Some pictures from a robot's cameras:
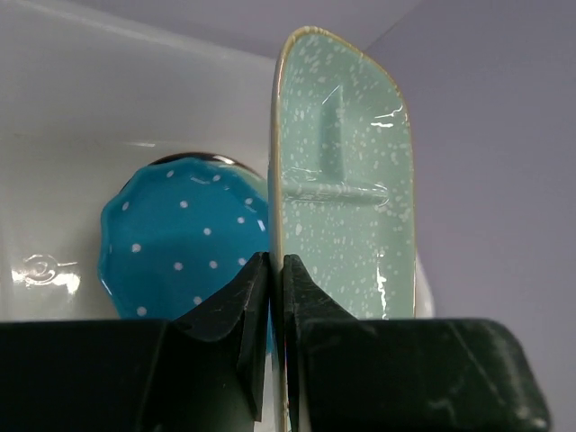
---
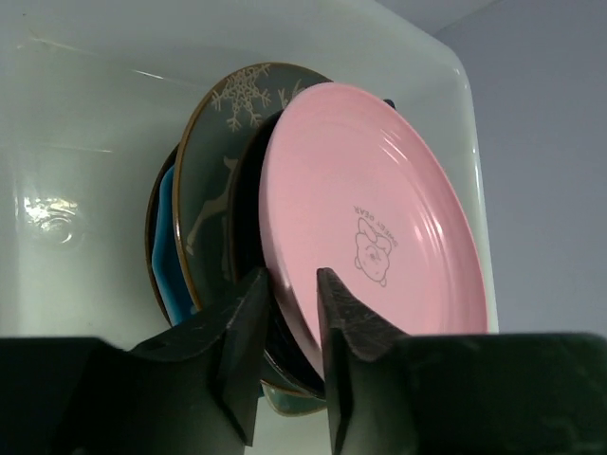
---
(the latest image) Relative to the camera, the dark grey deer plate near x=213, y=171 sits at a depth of 6.9 inches.
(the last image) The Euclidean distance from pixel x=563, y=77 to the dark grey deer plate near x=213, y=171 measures 17.4 inches.
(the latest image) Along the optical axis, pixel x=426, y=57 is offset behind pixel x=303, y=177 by 4.9 inches.
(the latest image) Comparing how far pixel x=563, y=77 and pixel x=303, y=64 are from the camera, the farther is pixel x=563, y=77.
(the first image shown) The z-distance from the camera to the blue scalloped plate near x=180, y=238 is 11.7 inches.
